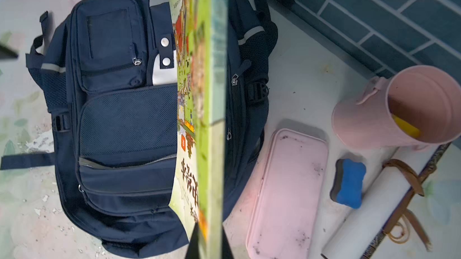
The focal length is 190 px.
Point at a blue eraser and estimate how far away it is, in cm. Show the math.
Position in the image: (345, 193)
Edges: (344, 204), (353, 161)
Apparent span = √((353 - 344)² + (204 - 161)²) = 44 px
Physical span ≈ 6.9 cm
Distance from the camera = focal length · physical span / apparent span = 190 · 6.9 / 44 = 29.8 cm
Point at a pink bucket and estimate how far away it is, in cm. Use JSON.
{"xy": [422, 95], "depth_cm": 26.7}
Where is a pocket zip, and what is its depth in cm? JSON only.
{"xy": [85, 162], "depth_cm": 30.0}
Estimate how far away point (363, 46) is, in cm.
35.8
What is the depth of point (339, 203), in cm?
32.5
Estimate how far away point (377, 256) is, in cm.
30.9
